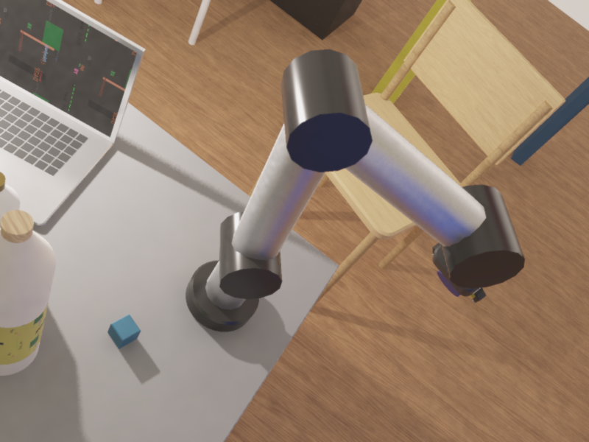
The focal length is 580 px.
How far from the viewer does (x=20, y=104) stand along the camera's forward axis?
1032 millimetres

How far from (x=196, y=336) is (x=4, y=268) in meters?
0.39

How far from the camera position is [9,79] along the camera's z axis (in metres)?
1.04

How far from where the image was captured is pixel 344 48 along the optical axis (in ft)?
9.10

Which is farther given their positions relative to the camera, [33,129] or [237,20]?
[237,20]

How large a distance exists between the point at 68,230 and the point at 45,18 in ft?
1.15

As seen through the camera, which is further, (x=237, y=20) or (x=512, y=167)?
(x=512, y=167)

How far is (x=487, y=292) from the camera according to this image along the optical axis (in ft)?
7.23

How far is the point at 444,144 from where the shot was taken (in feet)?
8.73

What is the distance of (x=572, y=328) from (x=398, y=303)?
0.82 meters

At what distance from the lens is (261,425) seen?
1.54 meters

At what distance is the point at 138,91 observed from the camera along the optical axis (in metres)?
2.04

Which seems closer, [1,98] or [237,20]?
[1,98]

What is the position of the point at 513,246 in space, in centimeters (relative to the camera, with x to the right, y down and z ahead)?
(26.4, 3.1, 69.3)

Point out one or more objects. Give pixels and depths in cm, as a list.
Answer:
- bottle (22,289): 61.6 cm
- block (124,331): 85.4 cm

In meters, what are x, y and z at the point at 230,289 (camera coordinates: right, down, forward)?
(-0.095, 0.103, 0.862)

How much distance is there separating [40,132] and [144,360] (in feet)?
1.48

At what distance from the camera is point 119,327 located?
855mm
